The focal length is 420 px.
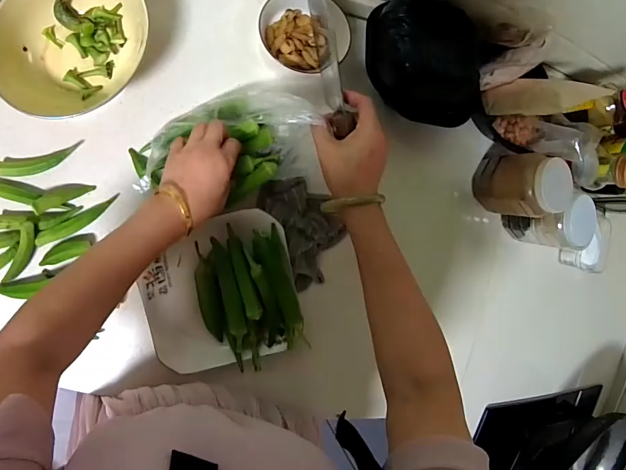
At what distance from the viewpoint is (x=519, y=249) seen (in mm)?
668

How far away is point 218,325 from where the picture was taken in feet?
1.70

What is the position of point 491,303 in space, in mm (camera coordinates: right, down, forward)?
(312, 120, 674)

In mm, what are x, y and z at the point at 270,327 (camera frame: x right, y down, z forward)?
(-51, 117, 524)

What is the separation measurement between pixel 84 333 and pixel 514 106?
1.894 feet

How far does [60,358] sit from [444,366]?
0.33 m

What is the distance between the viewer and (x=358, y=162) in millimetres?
403

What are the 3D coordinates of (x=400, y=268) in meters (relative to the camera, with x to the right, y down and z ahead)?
(0.083, 0.032, 0.392)

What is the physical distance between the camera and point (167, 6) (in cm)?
47.3

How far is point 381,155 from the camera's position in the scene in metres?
0.41

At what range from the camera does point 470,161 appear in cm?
63.0

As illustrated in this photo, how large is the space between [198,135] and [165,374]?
0.30 metres

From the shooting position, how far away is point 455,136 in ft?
2.03

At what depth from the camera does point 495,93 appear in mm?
558

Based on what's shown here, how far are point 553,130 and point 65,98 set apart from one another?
2.287ft

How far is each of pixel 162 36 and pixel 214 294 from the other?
0.34 meters

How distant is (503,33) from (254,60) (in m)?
0.35

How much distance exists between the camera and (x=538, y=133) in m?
0.58
